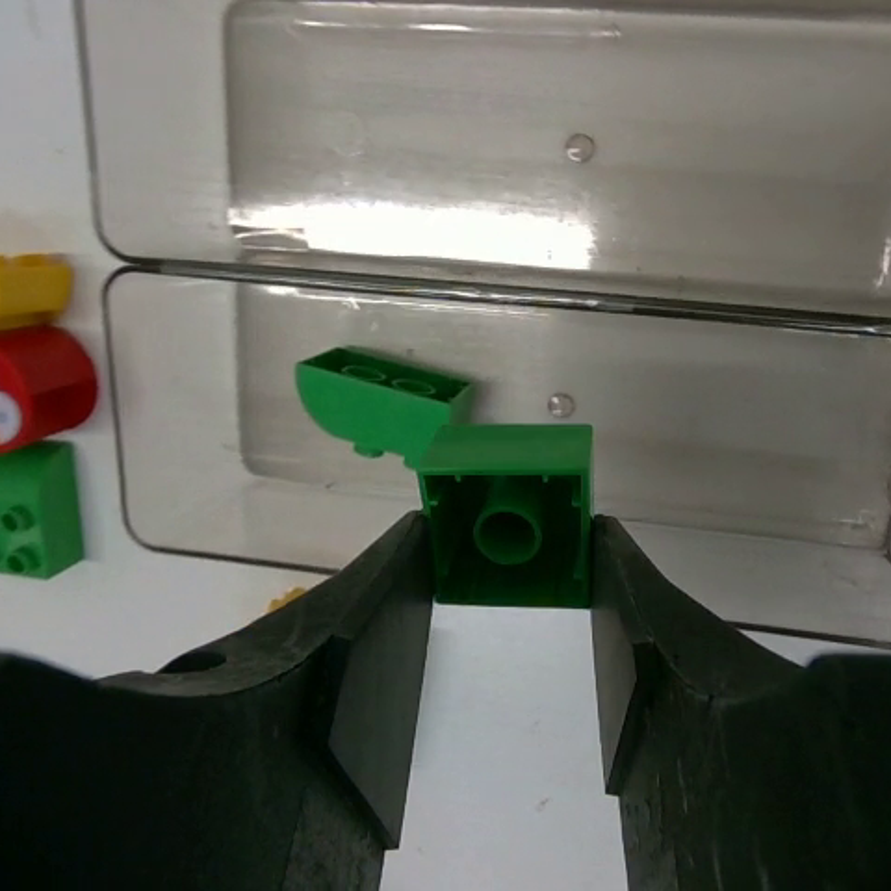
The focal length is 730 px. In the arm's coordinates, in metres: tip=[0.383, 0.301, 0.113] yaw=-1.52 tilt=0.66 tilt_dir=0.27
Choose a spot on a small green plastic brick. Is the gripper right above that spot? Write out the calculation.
Small green plastic brick: pixel (23, 515)
Spot straight below the gripper: (511, 533)
Error right in the picture ≈ -0.190 m
Error up in the picture ≈ -0.031 m (measured parallel to the ground, though from here the point appears above the landing spot)
Picture right, in the arm's axes = (cos(yaw), sin(yaw)) = (cos(-1.52), sin(-1.52)) = (0.051, -0.999)
Picture up, in the arm's axes = (-sin(yaw), cos(yaw)) = (0.999, 0.051)
Move = error right × picture right + error up × picture up = -0.190 × (0.051, -0.999) + (-0.031) × (0.999, 0.051) = (-0.041, 0.188) m
Target = tip + move = (0.383, 0.301) + (-0.041, 0.188) = (0.342, 0.489) m
Distance to move = √((-0.041)² + 0.188²) = 0.192 m
Lined up (within 0.02 m)? 0.192 ≥ 0.02, so no
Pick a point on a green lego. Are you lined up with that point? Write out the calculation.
Green lego: pixel (381, 403)
Spot straight below the gripper: (511, 533)
Error right in the picture ≈ -0.050 m
Error up in the picture ≈ 0.015 m
Picture right, in the arm's axes = (cos(yaw), sin(yaw)) = (cos(-1.52), sin(-1.52)) = (0.051, -0.999)
Picture up, in the arm's axes = (-sin(yaw), cos(yaw)) = (0.999, 0.051)
Move = error right × picture right + error up × picture up = -0.050 × (0.051, -0.999) + 0.015 × (0.999, 0.051) = (0.012, 0.051) m
Target = tip + move = (0.383, 0.301) + (0.012, 0.051) = (0.395, 0.352) m
Distance to move = √(0.012² + 0.051²) = 0.052 m
Lined up (within 0.02 m)? 0.052 ≥ 0.02, so no
